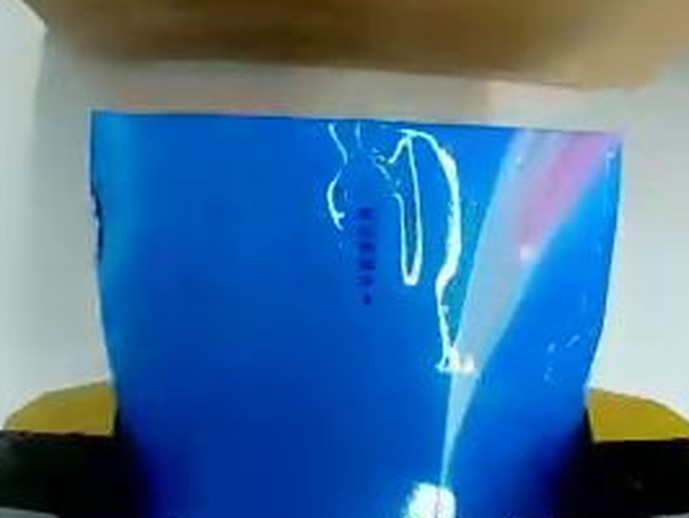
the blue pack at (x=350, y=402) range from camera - 82 millimetres
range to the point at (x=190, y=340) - 83 millimetres
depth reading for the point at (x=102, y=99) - 150 millimetres
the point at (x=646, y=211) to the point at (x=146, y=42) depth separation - 25 millimetres
